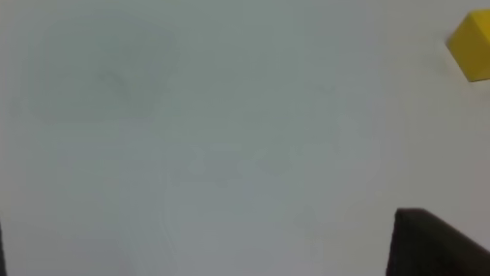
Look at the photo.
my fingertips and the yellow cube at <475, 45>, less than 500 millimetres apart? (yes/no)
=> yes
